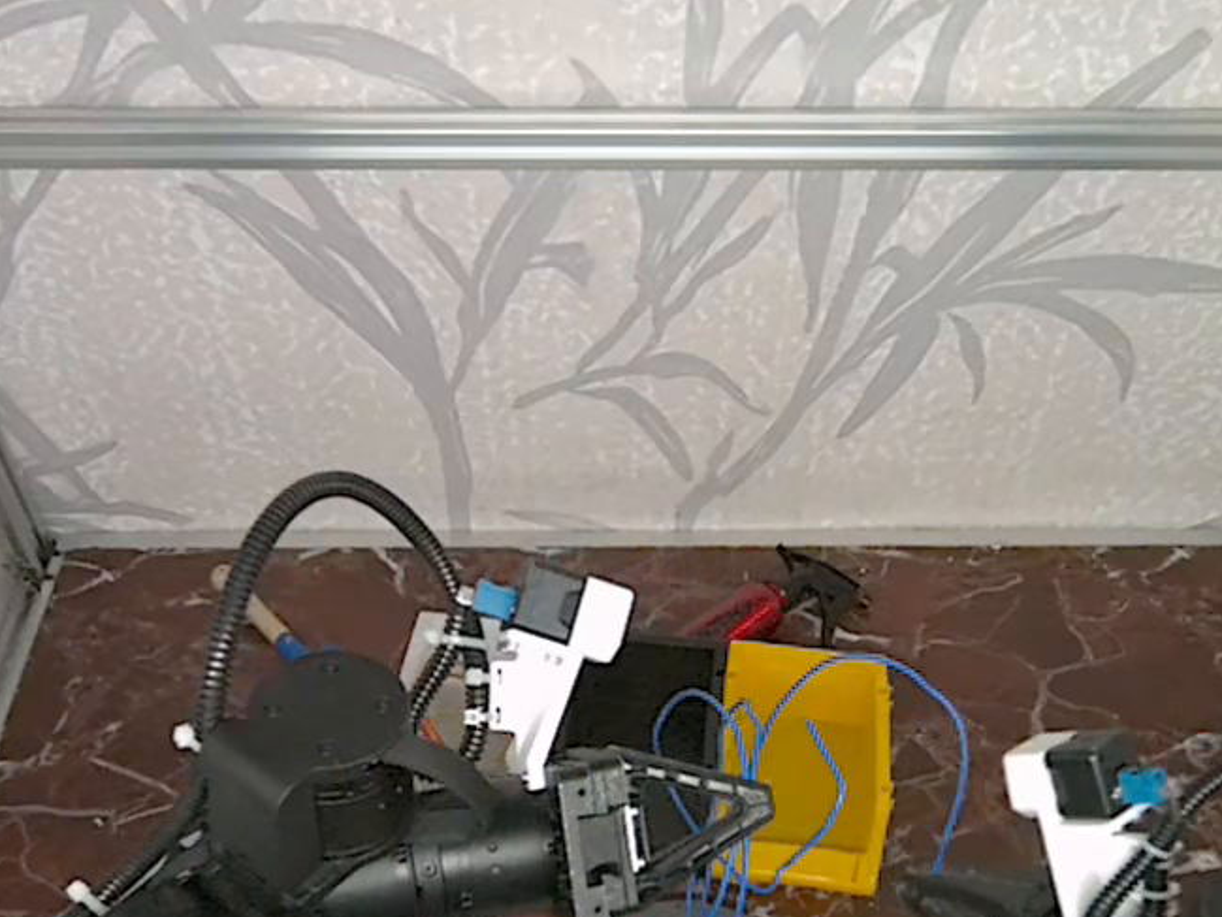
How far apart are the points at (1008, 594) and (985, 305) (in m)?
0.252
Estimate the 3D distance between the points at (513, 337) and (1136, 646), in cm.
58.2
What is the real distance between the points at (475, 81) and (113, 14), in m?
0.239
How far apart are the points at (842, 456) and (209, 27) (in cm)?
60.5
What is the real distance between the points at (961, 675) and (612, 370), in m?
0.389
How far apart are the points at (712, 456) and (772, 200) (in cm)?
25.2
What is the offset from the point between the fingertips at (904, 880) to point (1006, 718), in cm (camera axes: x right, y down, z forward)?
17.1, -6.1, 44.6
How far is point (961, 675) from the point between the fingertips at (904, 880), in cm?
52.5
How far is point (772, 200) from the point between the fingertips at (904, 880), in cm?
57.5
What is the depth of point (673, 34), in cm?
93.6
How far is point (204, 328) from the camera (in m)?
1.109
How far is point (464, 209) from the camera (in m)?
1.033
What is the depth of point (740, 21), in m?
0.928
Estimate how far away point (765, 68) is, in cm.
95.6
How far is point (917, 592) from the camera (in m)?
1.205
